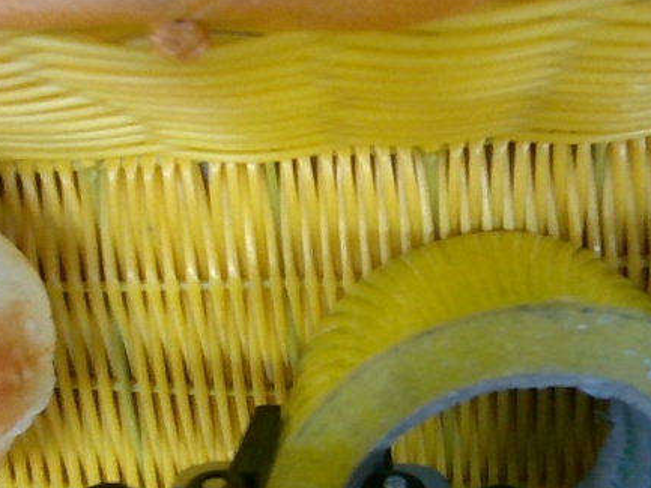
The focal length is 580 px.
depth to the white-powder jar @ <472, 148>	not in view
